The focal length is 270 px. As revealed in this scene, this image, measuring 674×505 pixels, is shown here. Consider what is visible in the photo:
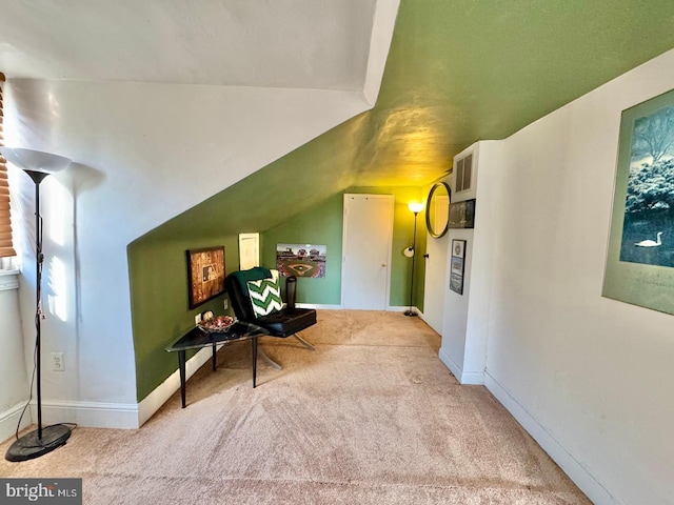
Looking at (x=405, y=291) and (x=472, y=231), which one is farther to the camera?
(x=405, y=291)

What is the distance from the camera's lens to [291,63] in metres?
1.34

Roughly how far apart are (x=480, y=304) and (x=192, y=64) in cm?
261

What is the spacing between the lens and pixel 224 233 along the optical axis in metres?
2.92

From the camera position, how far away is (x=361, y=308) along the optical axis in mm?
4488

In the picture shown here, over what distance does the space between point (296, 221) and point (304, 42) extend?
3301 mm

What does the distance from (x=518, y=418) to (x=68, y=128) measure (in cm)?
347

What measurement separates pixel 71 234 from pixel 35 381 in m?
1.01

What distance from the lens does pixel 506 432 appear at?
70.9 inches

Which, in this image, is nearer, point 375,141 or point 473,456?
point 473,456

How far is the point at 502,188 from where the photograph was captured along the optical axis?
7.08ft

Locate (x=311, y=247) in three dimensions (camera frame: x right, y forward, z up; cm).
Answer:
(-42, 445, 8)

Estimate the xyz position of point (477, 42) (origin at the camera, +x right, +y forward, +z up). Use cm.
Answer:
(58, 112, 87)

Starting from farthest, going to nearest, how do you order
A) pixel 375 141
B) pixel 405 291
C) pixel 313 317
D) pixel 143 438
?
pixel 405 291 > pixel 313 317 > pixel 375 141 > pixel 143 438

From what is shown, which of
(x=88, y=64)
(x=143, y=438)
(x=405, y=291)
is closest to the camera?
(x=88, y=64)

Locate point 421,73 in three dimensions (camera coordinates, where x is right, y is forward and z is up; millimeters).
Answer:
(419, 1336, 887)

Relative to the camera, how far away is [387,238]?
4.41 meters

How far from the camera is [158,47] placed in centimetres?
126

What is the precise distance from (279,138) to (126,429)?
6.91 feet

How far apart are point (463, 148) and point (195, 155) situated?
219cm

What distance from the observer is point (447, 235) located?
132 inches

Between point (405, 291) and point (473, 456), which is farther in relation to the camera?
point (405, 291)

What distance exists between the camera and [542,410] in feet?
5.61
